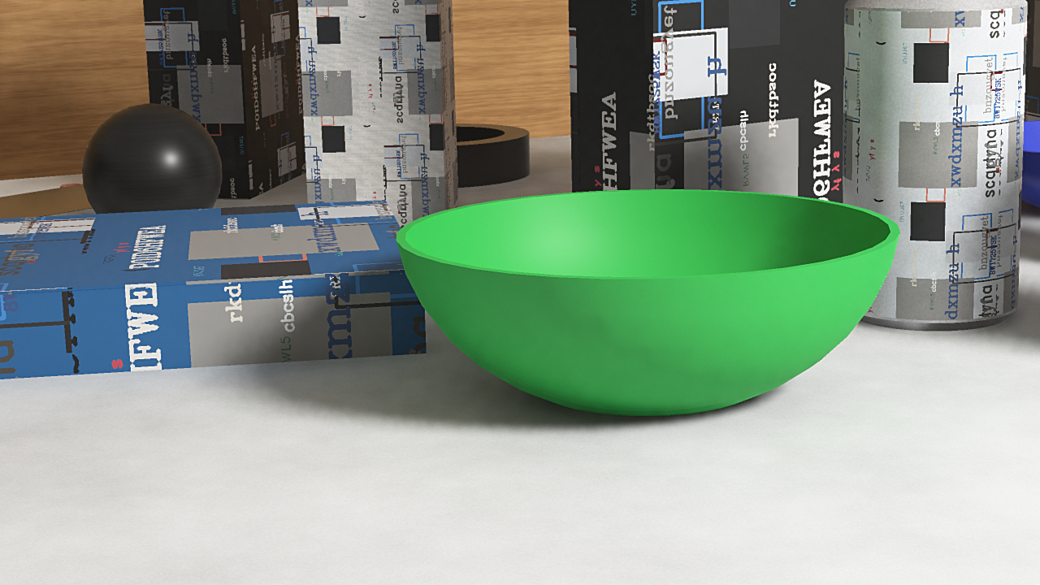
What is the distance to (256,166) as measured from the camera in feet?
3.414

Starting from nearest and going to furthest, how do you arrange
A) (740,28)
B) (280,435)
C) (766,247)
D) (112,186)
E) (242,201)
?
(280,435), (766,247), (740,28), (112,186), (242,201)

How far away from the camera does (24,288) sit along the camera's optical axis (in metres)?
0.654

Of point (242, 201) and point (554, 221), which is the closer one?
point (554, 221)

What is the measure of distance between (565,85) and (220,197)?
1.686 ft

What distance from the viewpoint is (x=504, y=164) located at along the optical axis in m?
1.068

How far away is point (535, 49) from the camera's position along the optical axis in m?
1.479

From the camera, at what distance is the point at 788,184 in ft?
2.740

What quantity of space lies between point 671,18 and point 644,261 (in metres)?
0.143

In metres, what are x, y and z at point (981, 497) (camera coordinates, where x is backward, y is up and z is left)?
(-0.503, -0.055, -0.124)

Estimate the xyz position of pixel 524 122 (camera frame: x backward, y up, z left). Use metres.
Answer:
(-1.487, 0.135, -0.004)

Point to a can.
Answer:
[938,153]

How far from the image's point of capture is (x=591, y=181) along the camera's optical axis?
82.8 cm

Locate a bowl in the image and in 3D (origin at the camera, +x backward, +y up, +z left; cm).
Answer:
(648,319), at (-53.9, -0.8, -3.7)

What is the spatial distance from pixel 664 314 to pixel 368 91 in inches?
16.20

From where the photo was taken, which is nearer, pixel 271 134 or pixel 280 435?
pixel 280 435

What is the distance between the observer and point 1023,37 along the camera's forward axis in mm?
681

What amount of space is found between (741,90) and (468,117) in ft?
2.206

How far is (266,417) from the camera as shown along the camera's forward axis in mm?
599
